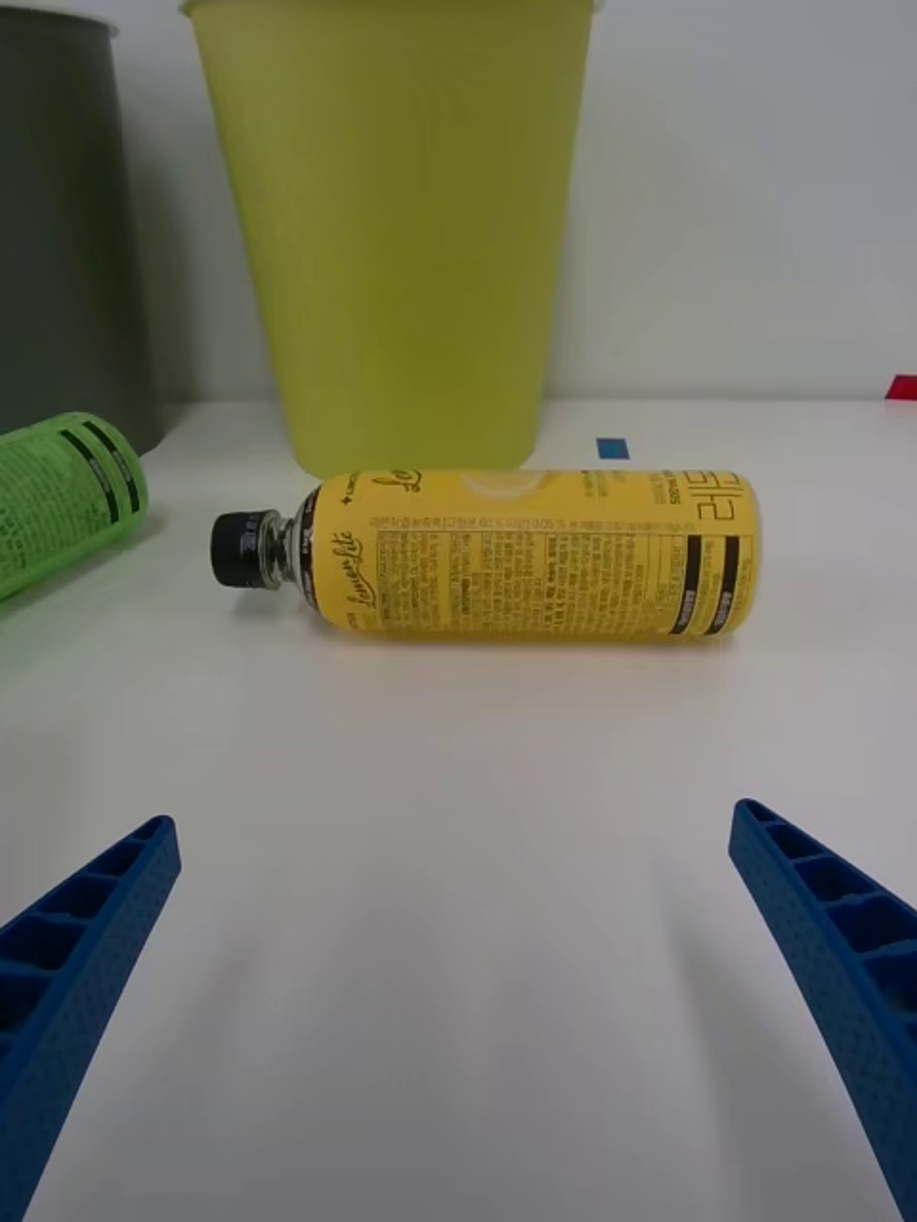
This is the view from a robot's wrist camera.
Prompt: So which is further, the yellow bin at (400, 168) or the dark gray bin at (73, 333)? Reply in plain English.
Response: The dark gray bin is further away.

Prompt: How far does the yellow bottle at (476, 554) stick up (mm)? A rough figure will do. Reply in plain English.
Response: Its top is 64 mm up.

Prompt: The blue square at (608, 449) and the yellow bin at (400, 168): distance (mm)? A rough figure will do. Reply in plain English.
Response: It's about 215 mm.

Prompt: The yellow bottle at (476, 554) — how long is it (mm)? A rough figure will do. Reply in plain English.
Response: It's about 204 mm long.

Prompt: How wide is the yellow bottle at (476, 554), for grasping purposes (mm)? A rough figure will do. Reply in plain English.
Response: Maybe 63 mm.

